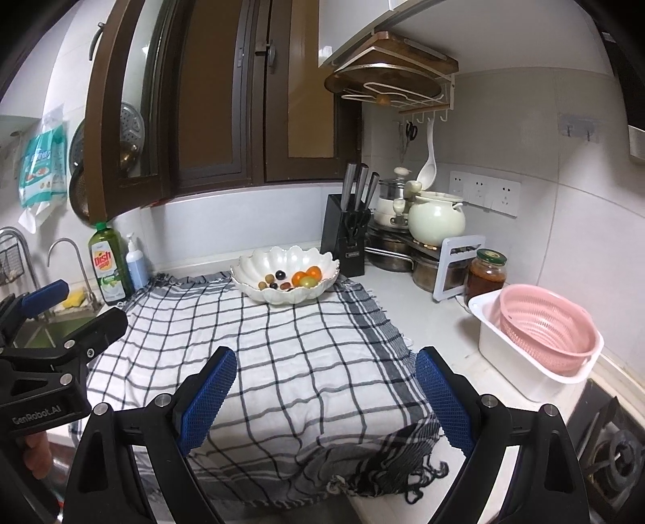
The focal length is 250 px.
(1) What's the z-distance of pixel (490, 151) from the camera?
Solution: 20.2 in
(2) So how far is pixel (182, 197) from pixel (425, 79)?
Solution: 30.1 in
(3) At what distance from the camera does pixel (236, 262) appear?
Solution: 29.9 in
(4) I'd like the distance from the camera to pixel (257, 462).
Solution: 10.7 in
